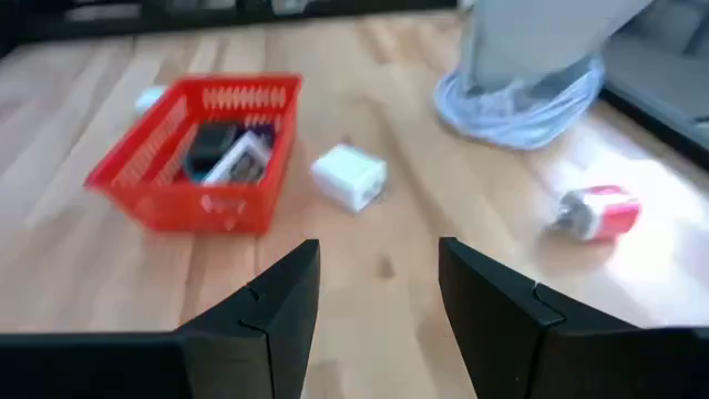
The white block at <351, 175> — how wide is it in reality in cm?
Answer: 5.3
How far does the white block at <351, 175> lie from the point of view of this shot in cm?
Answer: 26.2
